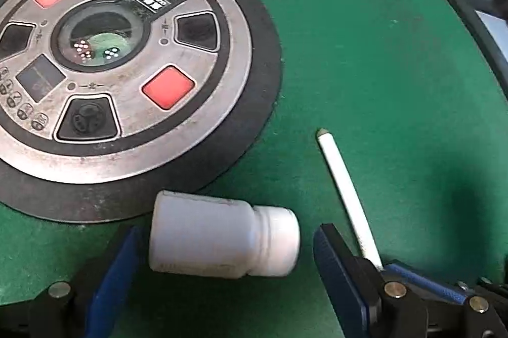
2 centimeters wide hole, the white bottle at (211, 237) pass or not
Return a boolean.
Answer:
False
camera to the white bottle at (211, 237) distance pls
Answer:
It's roughly 11.1 centimeters from the lens.
